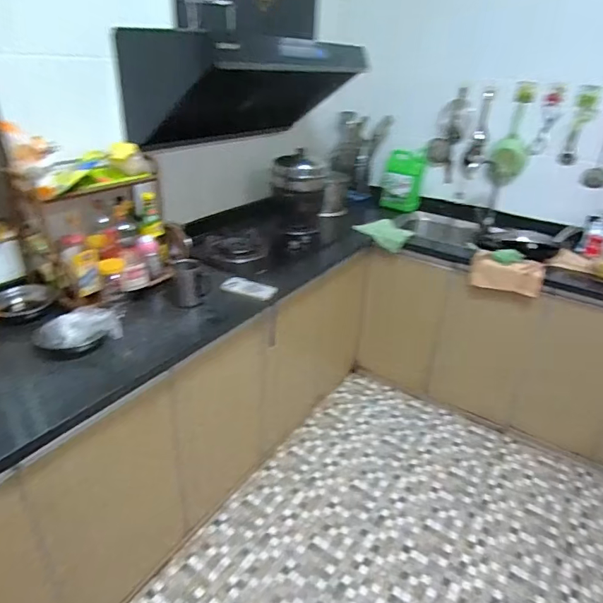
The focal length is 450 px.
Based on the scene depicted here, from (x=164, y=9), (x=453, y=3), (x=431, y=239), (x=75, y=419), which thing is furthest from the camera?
(x=431, y=239)

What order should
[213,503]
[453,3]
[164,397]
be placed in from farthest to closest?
[453,3] → [213,503] → [164,397]

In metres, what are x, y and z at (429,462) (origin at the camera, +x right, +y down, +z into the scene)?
(0.521, 0.656, 1.823)

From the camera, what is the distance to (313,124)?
2212mm

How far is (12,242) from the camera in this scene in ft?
4.09

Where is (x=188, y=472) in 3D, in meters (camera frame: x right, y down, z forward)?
(-0.348, 0.530, 1.387)

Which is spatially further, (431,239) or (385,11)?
(431,239)

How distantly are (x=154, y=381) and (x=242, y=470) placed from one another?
27.67 inches

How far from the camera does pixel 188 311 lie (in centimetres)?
129.0

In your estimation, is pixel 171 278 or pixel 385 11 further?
pixel 385 11

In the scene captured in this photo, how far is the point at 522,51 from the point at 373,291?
3.751ft

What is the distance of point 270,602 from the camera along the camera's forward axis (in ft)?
4.39

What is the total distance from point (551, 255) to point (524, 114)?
0.63 m

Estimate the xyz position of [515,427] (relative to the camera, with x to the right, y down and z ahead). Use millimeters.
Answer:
(934, 551, 1961)

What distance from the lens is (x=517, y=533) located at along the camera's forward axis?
1551mm

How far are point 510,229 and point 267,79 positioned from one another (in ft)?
3.91

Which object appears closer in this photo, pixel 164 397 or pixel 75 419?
pixel 75 419

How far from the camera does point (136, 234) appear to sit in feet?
4.40

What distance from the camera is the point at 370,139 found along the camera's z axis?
2.25 meters

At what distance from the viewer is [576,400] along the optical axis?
1.82 m

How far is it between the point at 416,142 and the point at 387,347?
1.00 m

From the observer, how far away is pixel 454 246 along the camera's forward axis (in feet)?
7.00

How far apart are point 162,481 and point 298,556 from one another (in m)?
0.52
